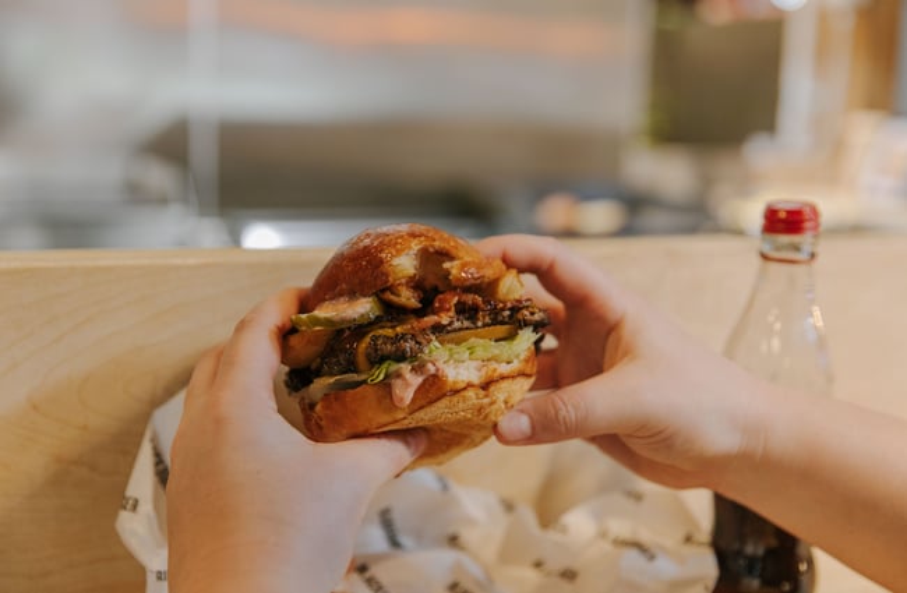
Is the toasted bun top at less than 51 inches from the camera? Yes.
Tell me if the burger at pixel column 410, row 342 is beyond 34 inches from the camera. No.
Can you tell how far the bottom bun is from the camera, in inches? Answer in a sentence. The estimated depth of the bottom bun from the camera is 24.0 inches.
I'm wondering how far the pickle slice at pixel column 339, row 314 is from the bottom bun at pixel column 429, row 408. In inches, please. Answer in a sentence. The segment joining the bottom bun at pixel column 429, row 408 and the pickle slice at pixel column 339, row 314 has a length of 2.2 inches.
Could you figure out which of the red bottle cap and the surface at column 387, row 391 is farther away? Answer in a sentence. Measured from the camera, the farther of the red bottle cap and the surface at column 387, row 391 is the red bottle cap.
Quick sanity check: the pickle slice at pixel column 339, row 314 more than 10 inches out from the camera? Yes.
